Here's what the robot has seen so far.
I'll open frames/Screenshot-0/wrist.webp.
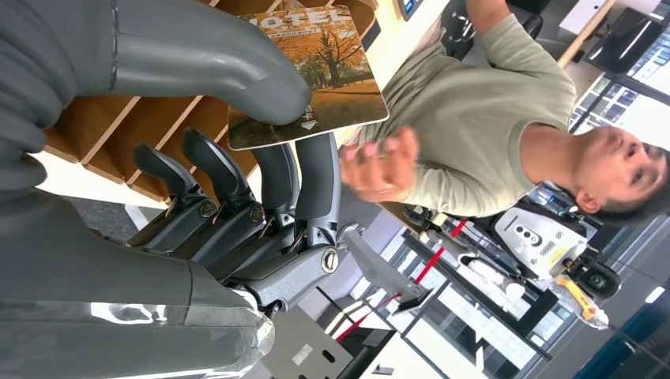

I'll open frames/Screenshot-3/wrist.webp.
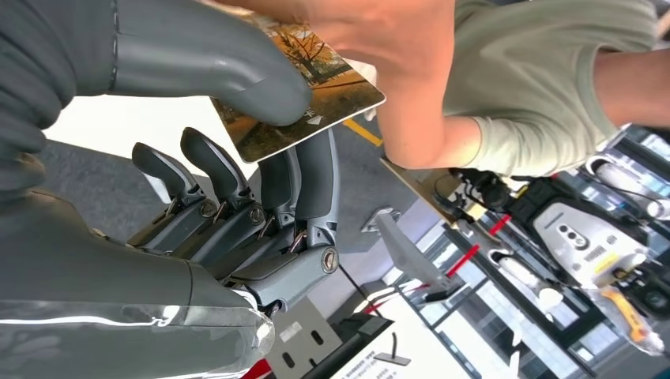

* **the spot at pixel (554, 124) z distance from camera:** 51.3 cm
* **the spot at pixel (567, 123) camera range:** 51.2 cm
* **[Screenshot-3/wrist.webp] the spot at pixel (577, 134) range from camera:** 51.5 cm
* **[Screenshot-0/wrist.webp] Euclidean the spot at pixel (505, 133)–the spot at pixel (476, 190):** 12.9 cm
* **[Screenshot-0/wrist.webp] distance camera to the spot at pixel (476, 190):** 69.8 cm
